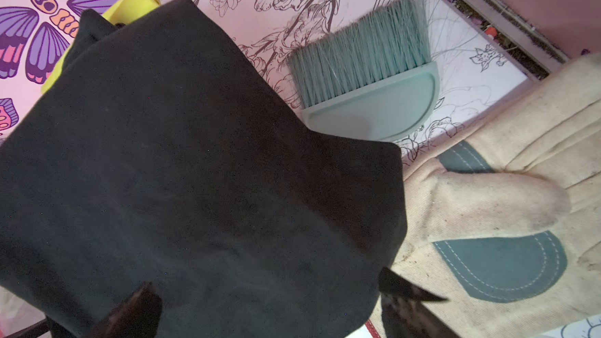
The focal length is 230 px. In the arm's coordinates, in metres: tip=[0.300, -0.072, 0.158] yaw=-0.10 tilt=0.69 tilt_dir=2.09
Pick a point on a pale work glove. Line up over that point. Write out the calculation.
Pale work glove: pixel (495, 194)
Going straight down, the gripper lands at: (305, 260)
Offset right in the image ≈ 0.117 m
Offset up in the image ≈ 0.037 m
Image right, in the arm's axes = (cos(yaw), sin(yaw)) = (cos(-0.10), sin(-0.10)) = (0.995, -0.100)
Image up, in the arm's axes = (-sin(yaw), cos(yaw)) = (0.100, 0.995)
Move = offset right × image right + offset up × image up = 0.117 × (0.995, -0.100) + 0.037 × (0.100, 0.995) = (0.120, 0.025) m
Goal = tip + move = (0.300, -0.072) + (0.120, 0.025) = (0.420, -0.047) m
Length of the move = √(0.120² + 0.025²) = 0.123 m
Lined up before the move (within 0.02 m)? 0.123 ≥ 0.02, so no
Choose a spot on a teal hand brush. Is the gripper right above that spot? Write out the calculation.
Teal hand brush: pixel (367, 70)
Going straight down, the gripper lands at: (305, 260)
Offset right in the image ≈ 0.035 m
Offset up in the image ≈ 0.143 m
Image right, in the arm's axes = (cos(yaw), sin(yaw)) = (cos(-0.10), sin(-0.10)) = (0.995, -0.100)
Image up, in the arm's axes = (-sin(yaw), cos(yaw)) = (0.100, 0.995)
Move = offset right × image right + offset up × image up = 0.035 × (0.995, -0.100) + 0.143 × (0.100, 0.995) = (0.049, 0.139) m
Goal = tip + move = (0.300, -0.072) + (0.049, 0.139) = (0.349, 0.067) m
Length of the move = √(0.049² + 0.139²) = 0.147 m
Lined up (within 0.02 m)? 0.147 ≥ 0.02, so no
